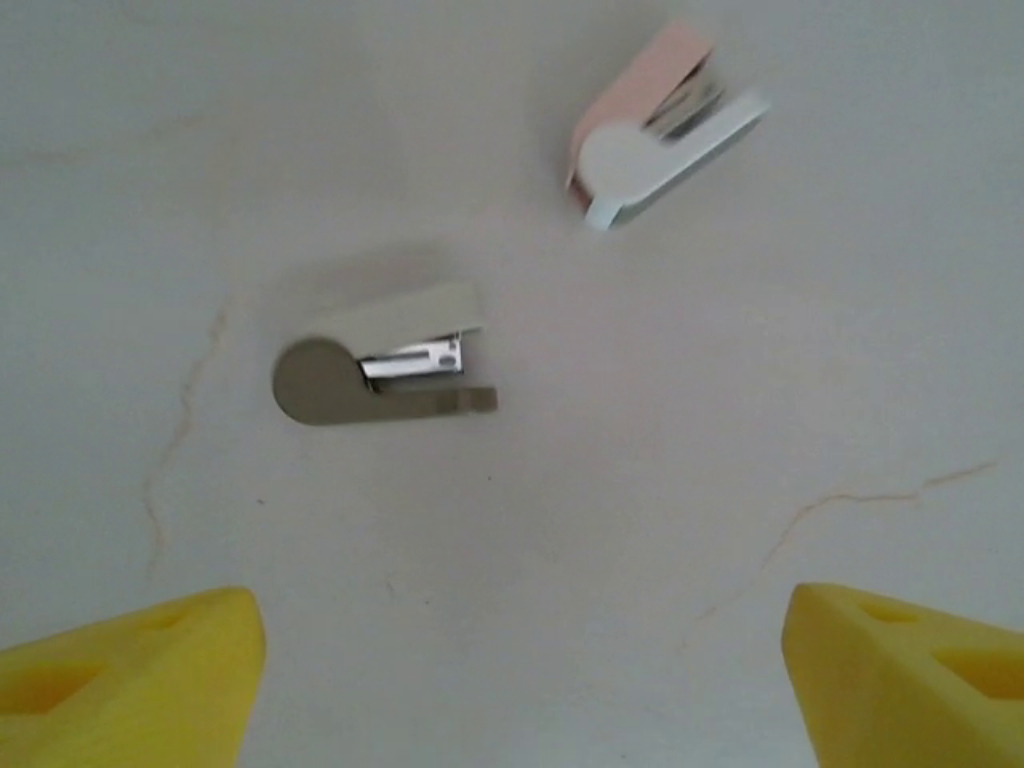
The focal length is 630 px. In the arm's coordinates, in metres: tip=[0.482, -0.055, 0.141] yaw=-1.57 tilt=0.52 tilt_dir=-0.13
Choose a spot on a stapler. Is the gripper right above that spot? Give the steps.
Stapler: pixel (336, 372)
Where the gripper would land: (498, 508)
Error right in the image ~ -0.048 m
Error up in the image ~ 0.045 m
Image right, in the arm's axes = (cos(yaw), sin(yaw)) = (cos(-1.57), sin(-1.57)) = (0.001, -1.000)
Image up, in the arm's axes = (-sin(yaw), cos(yaw)) = (1.000, 0.001)
Move = error right * image right + error up * image up = -0.048 * (0.001, -1.000) + 0.045 * (1.000, 0.001) = (0.045, 0.048) m
New position = tip + move = (0.482, -0.055) + (0.045, 0.048) = (0.527, -0.007) m
Length of the move = sqrt(0.045**2 + 0.048**2) = 0.066 m
Lined up (within 0.02 m)? 0.066 >= 0.02, so no
